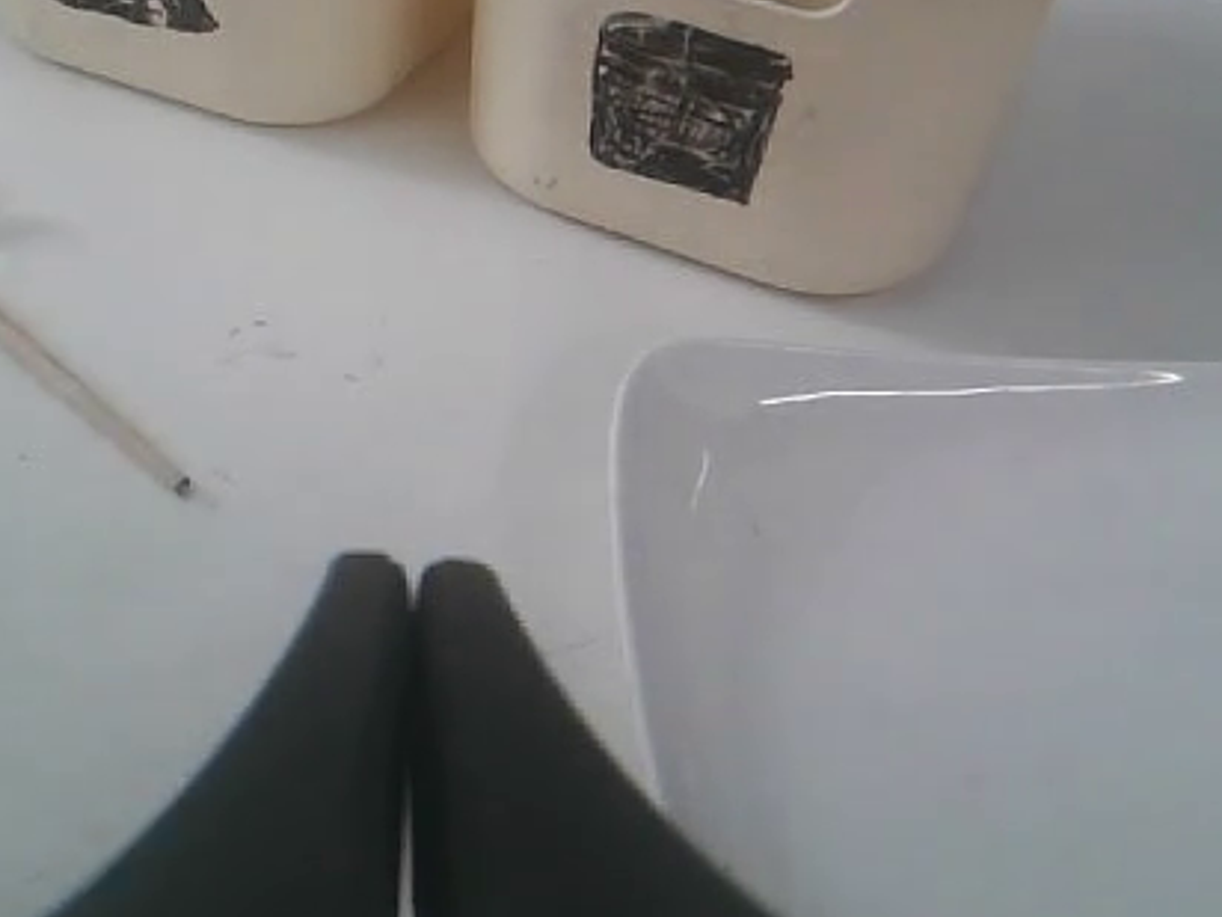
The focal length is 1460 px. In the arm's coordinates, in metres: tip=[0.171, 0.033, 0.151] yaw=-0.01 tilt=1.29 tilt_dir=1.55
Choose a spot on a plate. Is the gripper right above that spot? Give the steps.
Plate: pixel (1009, 654)
Where the gripper would land: below the image
Offset right in the image ≈ 0.142 m
Offset up in the image ≈ 0.133 m
Image right, in the arm's axes = (cos(yaw), sin(yaw)) = (cos(-0.01), sin(-0.01)) = (1.000, -0.010)
Image up, in the arm's axes = (-sin(yaw), cos(yaw)) = (0.010, 1.000)
Move = offset right × image right + offset up × image up = 0.142 × (1.000, -0.010) + 0.133 × (0.010, 1.000) = (0.143, 0.132) m
Goal = tip + move = (0.171, 0.033) + (0.143, 0.132) = (0.314, 0.165) m
Length of the move = √(0.143² + 0.132²) = 0.195 m
Lined up (within 0.02 m)? 0.195 ≥ 0.02, so no
